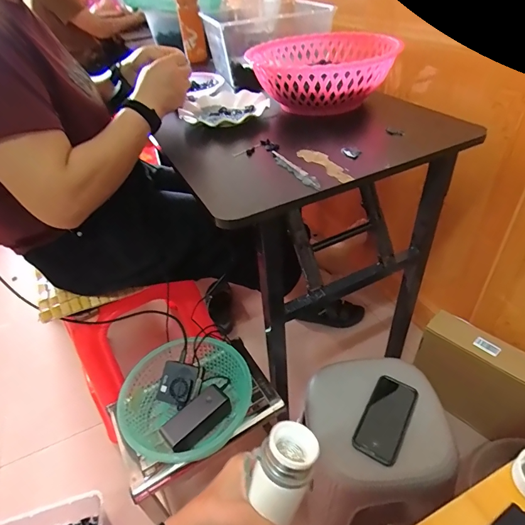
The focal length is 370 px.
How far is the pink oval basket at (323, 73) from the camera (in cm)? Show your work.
Edge pixels: (246, 60), (403, 44)
Physical span ≈ 33.0 cm
Apparent span = sqrt((403 - 246)^2 + (60 - 44)^2) = 158 px
Distance from the camera = focal length * physical span / apparent span = 370 * 33.0 / 158 = 77.3 cm
